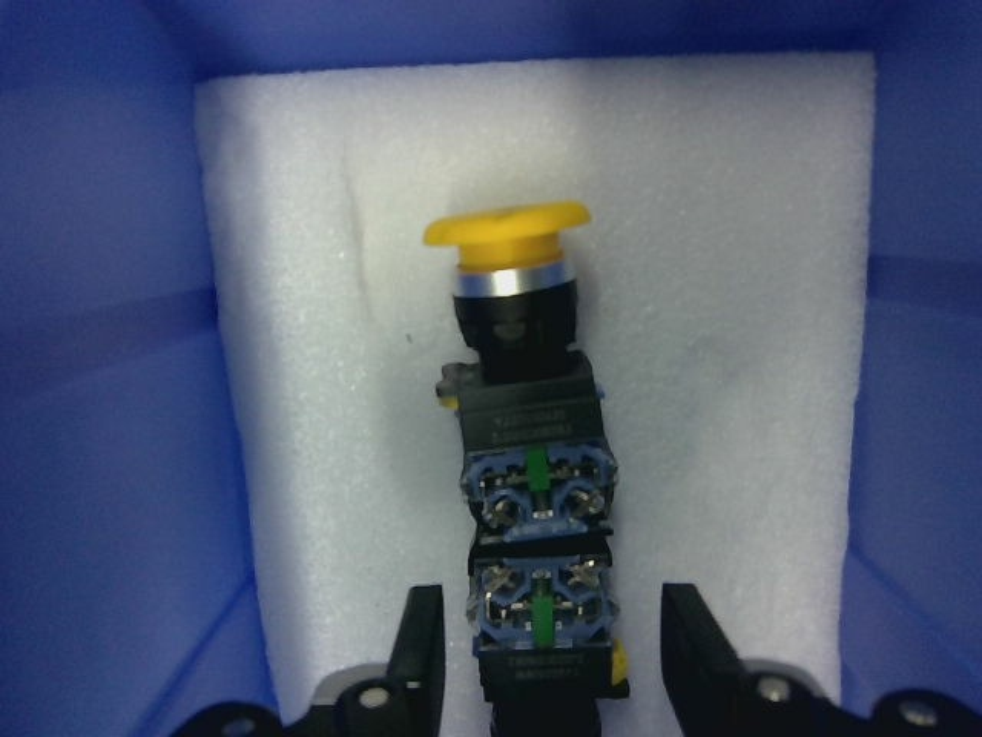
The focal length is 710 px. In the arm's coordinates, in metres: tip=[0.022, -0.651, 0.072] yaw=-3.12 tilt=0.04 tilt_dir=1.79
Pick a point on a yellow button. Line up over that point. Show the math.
Yellow button: at (510, 237)
Where the gripper would land: (546, 602)
Offset right in the picture ≈ -0.007 m
Offset up in the picture ≈ 0.087 m
Picture right, in the arm's axes = (cos(yaw), sin(yaw)) = (cos(-3.12), sin(-3.12)) = (-1.000, -0.022)
Picture up, in the arm's axes = (-sin(yaw), cos(yaw)) = (0.022, -1.000)
Move = offset right × picture right + offset up × picture up = -0.007 × (-1.000, -0.022) + 0.087 × (0.022, -1.000) = (0.009, -0.087) m
Goal = tip + move = (0.022, -0.651) + (0.009, -0.087) = (0.031, -0.738) m
Length of the move = √(0.009² + (-0.087)²) = 0.087 m
Already lined up (within 0.02 m)? 0.087 ≥ 0.02, so no
